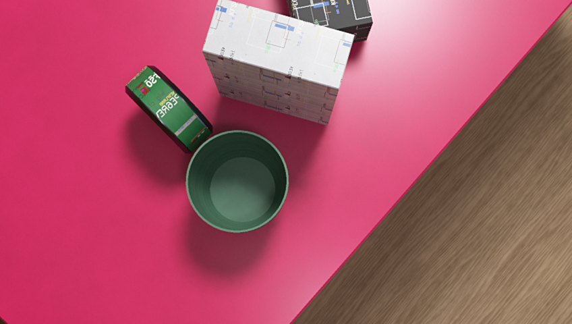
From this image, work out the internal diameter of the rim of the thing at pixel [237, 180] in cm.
8.4
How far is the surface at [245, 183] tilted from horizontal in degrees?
0
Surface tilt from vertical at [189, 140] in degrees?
26
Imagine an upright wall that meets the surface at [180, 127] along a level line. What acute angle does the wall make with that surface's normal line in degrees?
41
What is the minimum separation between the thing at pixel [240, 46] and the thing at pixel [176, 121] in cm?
2.9
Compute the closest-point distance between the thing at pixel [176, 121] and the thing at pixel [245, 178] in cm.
0.9
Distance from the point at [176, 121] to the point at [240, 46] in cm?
9.9
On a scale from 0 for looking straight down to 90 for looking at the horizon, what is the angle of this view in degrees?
8
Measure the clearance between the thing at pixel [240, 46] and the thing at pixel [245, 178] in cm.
3.9
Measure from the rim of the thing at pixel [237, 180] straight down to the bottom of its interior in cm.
7.2
